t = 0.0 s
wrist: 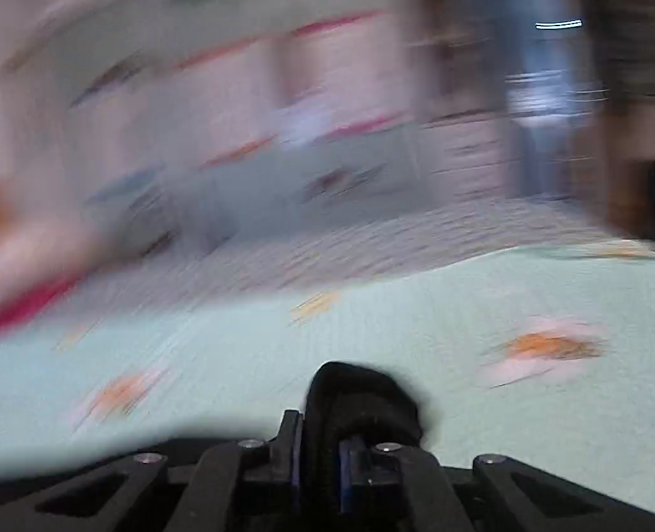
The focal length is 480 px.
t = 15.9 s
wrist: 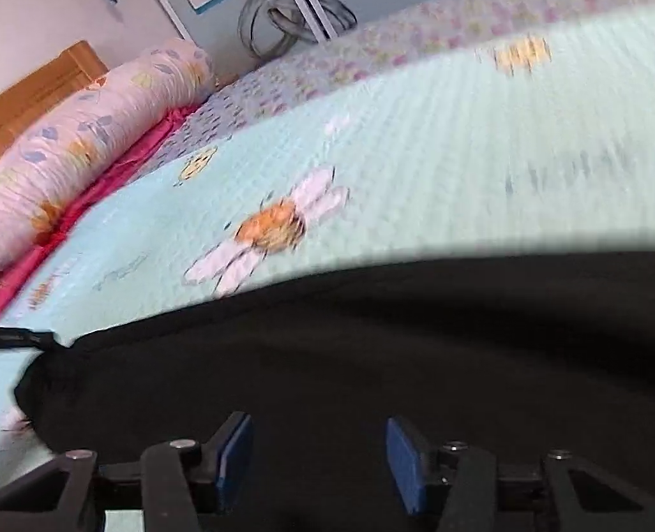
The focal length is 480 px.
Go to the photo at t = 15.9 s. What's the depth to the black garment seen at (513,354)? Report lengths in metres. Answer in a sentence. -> Along the camera's viewing axis, the black garment seen at (513,354) is 0.18 meters out.
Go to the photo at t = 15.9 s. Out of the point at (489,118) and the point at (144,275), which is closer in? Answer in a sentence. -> Comparing the point at (489,118) with the point at (144,275), the nearer to the camera is the point at (489,118).
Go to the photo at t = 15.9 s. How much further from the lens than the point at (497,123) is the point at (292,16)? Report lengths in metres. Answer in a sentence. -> The extra depth of the point at (292,16) over the point at (497,123) is 1.71 meters.
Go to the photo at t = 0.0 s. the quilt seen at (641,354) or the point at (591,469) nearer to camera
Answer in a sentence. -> The nearer to the camera, of the quilt seen at (641,354) and the point at (591,469), is the point at (591,469).
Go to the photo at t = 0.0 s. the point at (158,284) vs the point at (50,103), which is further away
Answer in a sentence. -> Seen from the camera, of the point at (158,284) and the point at (50,103) the further one is the point at (50,103).
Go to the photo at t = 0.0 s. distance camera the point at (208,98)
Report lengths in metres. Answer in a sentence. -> In camera coordinates, the point at (208,98) has a depth of 2.35 meters.
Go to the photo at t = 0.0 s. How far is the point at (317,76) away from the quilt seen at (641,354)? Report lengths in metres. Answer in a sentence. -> As the crow flies, the point at (317,76) to the quilt seen at (641,354) is 2.15 meters.
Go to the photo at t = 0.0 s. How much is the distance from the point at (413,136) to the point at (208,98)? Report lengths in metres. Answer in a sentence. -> The 3D distance between the point at (413,136) and the point at (208,98) comes to 1.06 meters.
